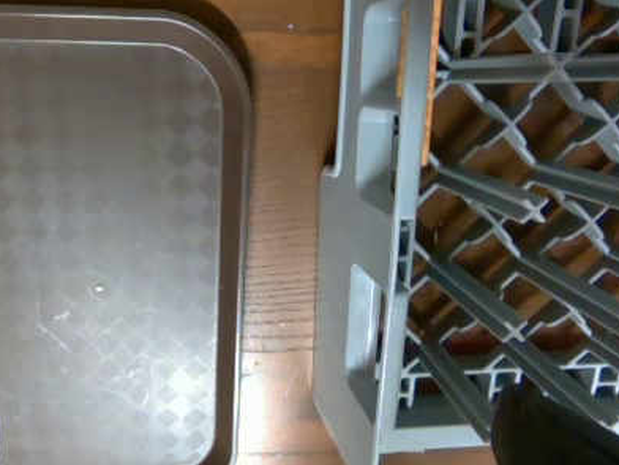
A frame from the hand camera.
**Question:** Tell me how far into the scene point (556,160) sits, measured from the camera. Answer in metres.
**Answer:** 0.30

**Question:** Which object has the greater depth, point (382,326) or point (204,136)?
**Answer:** point (204,136)

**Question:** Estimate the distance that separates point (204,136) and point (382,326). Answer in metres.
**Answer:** 0.14

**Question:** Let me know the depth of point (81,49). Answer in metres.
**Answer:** 0.25

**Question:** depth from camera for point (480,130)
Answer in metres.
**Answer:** 0.29

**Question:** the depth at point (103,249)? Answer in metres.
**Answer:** 0.28

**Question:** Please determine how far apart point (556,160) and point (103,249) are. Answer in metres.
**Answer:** 0.26

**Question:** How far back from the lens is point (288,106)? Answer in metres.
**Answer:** 0.28

